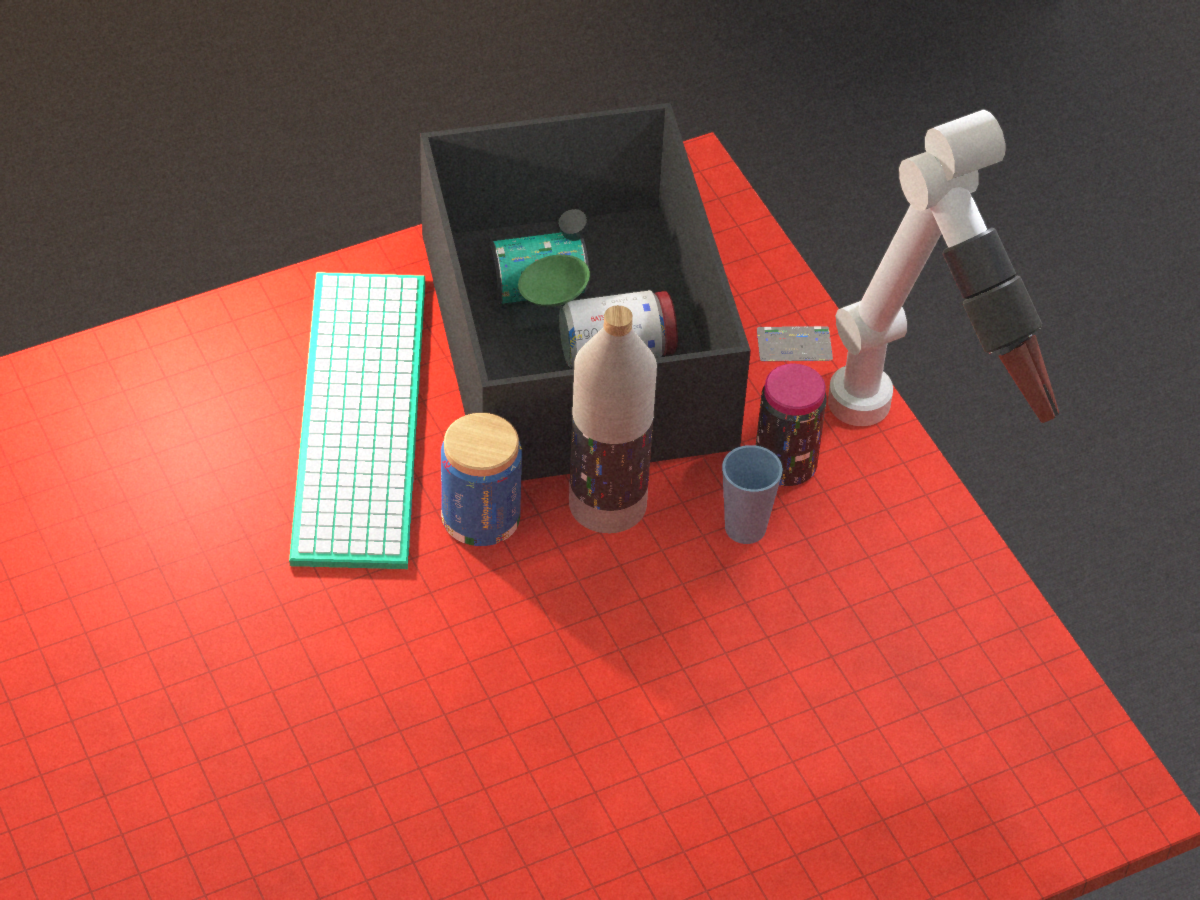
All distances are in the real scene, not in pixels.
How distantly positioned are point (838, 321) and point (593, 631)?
1.493 feet

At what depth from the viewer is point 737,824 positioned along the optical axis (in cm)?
306.8

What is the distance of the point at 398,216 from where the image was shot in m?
4.615

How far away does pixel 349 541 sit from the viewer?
3272 millimetres

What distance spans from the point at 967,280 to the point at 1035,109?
189.1 cm

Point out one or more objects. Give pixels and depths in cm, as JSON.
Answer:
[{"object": "cap", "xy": [573, 225], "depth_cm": 347.9}, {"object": "bowl", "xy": [554, 280], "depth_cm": 345.9}]

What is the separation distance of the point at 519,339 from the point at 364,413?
0.219 meters

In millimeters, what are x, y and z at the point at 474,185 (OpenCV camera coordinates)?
(-150, -316, 3538)

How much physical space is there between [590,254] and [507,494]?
1.502ft

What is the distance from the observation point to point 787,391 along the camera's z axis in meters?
3.269

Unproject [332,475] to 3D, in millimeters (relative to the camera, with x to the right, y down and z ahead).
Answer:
(-300, 29, 3327)

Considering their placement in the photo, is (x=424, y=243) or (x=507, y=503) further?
(x=424, y=243)

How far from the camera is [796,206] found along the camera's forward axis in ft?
15.283

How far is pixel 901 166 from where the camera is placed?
3013 millimetres

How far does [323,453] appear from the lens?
3.351m

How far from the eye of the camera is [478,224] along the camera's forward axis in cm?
359.1

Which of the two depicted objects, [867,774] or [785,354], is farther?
[785,354]

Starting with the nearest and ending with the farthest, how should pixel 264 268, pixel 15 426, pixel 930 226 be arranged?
pixel 930 226
pixel 15 426
pixel 264 268
